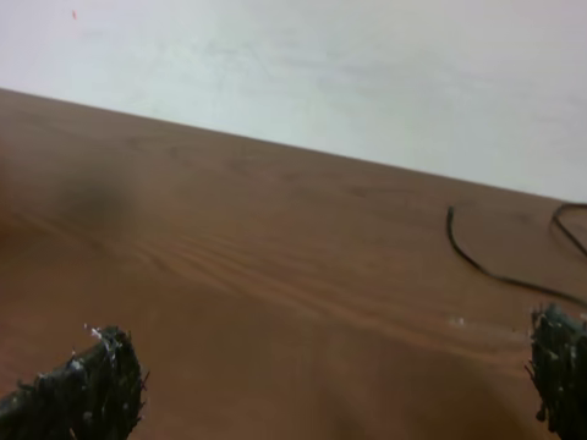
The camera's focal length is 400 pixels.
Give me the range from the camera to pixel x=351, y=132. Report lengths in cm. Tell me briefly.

About 63 cm from the camera.

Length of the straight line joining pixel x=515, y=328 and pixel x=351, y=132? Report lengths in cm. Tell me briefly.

Around 38 cm, point to point.

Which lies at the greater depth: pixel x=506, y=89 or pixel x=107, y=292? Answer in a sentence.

My answer is pixel x=506, y=89.

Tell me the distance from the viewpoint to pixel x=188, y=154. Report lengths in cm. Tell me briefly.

Around 64 cm.

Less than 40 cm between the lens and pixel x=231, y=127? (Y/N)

N

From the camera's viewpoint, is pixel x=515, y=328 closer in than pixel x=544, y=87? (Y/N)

Y

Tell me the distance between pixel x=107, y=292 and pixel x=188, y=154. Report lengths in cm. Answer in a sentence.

That's roughly 31 cm.

